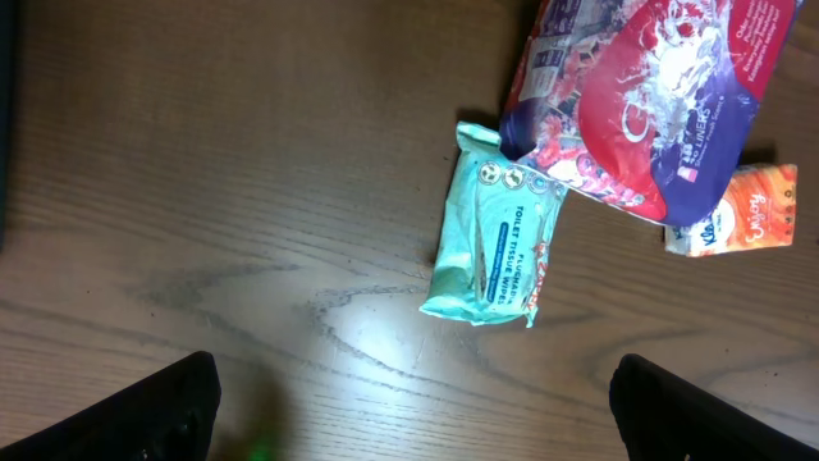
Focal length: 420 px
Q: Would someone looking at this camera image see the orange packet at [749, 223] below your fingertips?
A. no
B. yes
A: A
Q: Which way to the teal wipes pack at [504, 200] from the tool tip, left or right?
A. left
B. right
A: B
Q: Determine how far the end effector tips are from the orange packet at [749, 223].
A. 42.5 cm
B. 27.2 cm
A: B
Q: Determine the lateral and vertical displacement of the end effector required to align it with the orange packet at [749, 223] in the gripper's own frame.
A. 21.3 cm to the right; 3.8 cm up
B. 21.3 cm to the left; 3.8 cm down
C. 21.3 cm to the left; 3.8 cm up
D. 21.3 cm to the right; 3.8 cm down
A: D
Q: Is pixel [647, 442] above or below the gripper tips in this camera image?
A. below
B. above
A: A
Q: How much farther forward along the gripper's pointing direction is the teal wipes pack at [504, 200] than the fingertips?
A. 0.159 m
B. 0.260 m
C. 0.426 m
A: A
